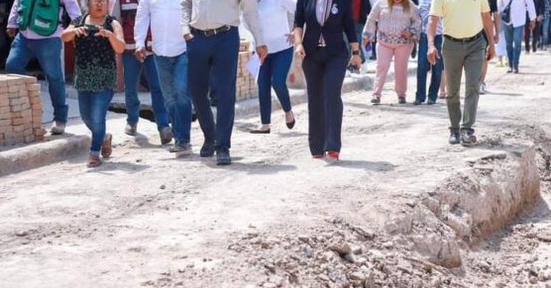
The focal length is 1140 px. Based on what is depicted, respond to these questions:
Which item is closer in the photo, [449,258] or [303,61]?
[449,258]

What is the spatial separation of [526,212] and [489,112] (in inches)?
122

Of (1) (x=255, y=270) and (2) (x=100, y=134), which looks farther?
(2) (x=100, y=134)

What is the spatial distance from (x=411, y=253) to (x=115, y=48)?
135 inches

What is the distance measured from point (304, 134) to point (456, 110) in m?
1.76

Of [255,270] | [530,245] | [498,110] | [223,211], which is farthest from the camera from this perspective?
[498,110]

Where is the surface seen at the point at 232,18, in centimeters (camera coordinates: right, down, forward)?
(-33, -97, 879)

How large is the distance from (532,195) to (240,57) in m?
5.24

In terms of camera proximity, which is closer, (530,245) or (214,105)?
(530,245)

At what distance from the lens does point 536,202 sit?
972 centimetres

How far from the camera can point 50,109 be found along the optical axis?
12.3m

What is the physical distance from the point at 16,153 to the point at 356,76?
855 centimetres

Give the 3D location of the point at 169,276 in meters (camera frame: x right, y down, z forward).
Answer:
(-0.52, 0.66, 5.65)

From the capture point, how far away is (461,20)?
9778 mm

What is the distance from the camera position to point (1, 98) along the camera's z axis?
31.6ft

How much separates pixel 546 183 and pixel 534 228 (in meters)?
1.39

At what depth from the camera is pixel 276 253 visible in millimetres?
6141

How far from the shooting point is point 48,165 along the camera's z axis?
958 centimetres

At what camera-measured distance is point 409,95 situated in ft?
49.8

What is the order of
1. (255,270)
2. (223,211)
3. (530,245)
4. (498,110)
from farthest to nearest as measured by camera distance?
(498,110) > (530,245) > (223,211) > (255,270)

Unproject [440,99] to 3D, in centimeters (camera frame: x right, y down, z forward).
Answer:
(208, -56, 1433)

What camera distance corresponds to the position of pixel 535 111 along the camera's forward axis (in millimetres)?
12455

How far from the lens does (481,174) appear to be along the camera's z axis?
878cm
